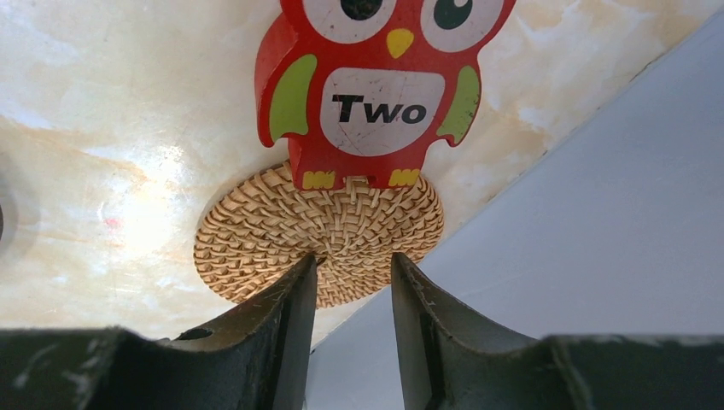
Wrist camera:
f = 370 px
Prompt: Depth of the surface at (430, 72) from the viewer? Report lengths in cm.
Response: 8.3 centimeters

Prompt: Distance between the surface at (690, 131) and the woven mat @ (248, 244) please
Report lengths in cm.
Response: 18.4 centimeters

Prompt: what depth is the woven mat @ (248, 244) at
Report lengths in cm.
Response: 13.8 centimeters

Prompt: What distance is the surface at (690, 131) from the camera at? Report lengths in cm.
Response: 15.1 centimeters

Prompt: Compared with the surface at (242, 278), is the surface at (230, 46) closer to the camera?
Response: yes

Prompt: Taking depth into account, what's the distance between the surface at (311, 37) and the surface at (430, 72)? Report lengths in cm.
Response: 2.8 centimeters

